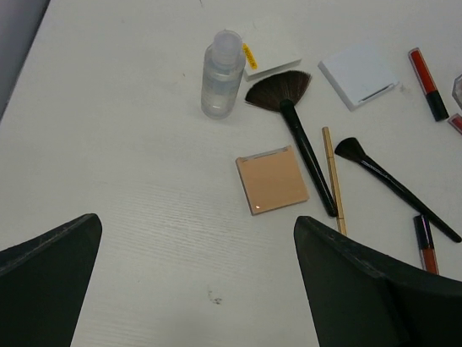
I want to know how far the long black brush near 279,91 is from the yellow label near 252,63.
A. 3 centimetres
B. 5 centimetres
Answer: B
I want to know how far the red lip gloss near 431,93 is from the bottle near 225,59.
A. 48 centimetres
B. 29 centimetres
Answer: B
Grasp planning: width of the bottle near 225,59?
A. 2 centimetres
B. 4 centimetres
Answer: B
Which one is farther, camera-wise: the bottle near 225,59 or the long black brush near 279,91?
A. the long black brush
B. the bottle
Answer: A
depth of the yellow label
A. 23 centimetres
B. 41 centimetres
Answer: B
